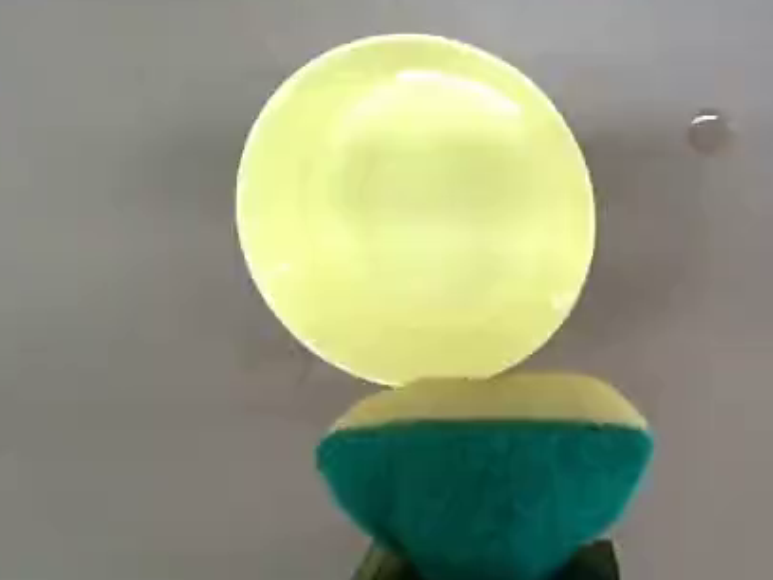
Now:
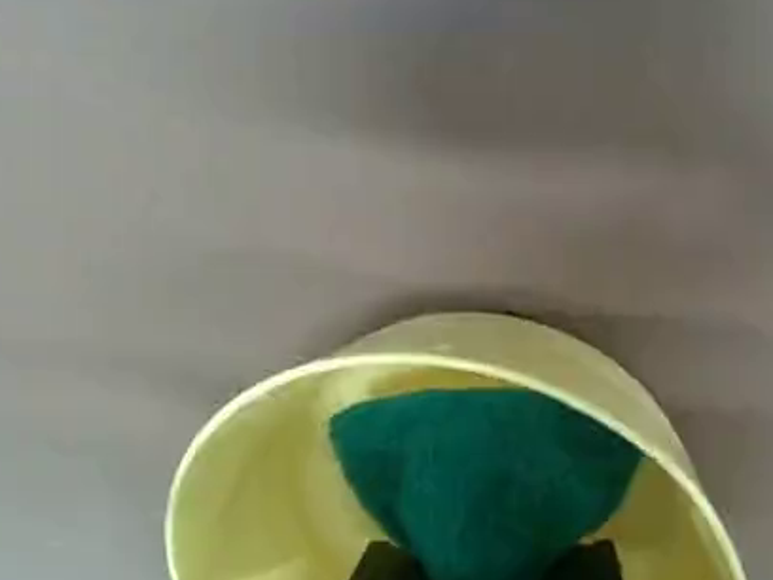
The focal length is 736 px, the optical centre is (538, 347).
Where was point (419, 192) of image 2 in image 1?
[363, 3]
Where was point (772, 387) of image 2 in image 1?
[592, 90]
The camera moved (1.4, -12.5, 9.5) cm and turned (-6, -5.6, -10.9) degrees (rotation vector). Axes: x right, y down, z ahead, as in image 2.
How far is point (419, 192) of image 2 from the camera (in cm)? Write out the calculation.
In image 1: (363, 3)
Lens distortion: small
Corrected for the turn = (363, 3) rotated by (6, 5.6, 10.9) degrees = (507, -112)
Shift in y = -112 - 192 = -304 px
Pixels from centre = -112 - 347 = -459 px
Depth = (focal length * move down - pixels from centre * move ahead) / shift = (736 * (-12.5) - (-459) * 9.5) / (-304) = (-9200 - (-4360.5)) / (-304) = -4839.5 / (-304) = 15.9 cm
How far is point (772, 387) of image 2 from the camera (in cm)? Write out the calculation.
In image 1: (592, 90)
Lens distortion: small
Corrected for the turn = (592, 90) rotated by (6, 5.6, 10.9) degrees = (727, 19)
Shift in y = 19 - 387 = -368 px
Pixels from centre = 19 - 347 = -328 px
Depth = (focal length * move down - pixels from centre * move ahead) / shift = (736 * (-12.5) - (-328) * 9.5) / (-368) = (-9200 - (-3116)) / (-368) = -6084 / (-368) = 16.5 cm
